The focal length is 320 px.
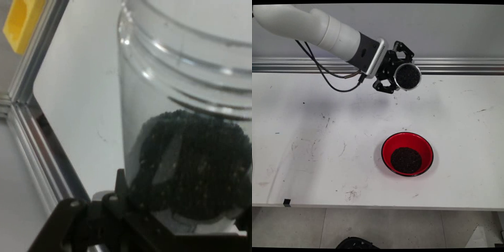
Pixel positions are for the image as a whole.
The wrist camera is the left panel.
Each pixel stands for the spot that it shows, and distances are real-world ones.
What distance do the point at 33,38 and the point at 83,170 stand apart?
446 mm

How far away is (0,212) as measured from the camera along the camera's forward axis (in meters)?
0.69

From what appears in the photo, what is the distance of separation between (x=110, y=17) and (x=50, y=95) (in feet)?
0.77

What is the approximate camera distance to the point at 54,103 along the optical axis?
70.2cm

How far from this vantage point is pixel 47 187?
2.448 feet

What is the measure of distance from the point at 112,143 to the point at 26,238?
291 mm

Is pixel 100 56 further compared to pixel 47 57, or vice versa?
pixel 47 57

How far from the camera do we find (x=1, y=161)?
808 mm

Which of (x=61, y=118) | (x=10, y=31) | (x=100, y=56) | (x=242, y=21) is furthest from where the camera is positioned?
(x=10, y=31)

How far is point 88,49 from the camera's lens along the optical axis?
0.63 metres

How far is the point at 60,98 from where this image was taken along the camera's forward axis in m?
0.69

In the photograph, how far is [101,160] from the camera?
583 millimetres

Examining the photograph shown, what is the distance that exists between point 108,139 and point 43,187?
0.903ft

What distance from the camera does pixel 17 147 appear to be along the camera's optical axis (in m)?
0.87

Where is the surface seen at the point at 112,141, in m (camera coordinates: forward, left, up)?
(0.565, 0.024, -0.027)

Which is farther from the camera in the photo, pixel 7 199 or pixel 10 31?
pixel 10 31

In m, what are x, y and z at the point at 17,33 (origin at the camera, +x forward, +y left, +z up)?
(0.936, 0.318, 0.273)

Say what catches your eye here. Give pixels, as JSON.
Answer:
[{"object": "dark grains", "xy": [196, 162]}, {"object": "jar", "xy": [201, 105]}]
